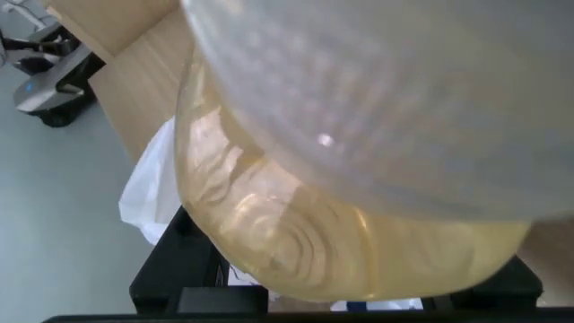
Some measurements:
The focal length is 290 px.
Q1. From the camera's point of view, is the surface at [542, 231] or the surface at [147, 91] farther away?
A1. the surface at [147, 91]

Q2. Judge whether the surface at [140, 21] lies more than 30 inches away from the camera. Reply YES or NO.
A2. NO

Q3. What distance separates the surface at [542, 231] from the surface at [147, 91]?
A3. about 18.2 inches

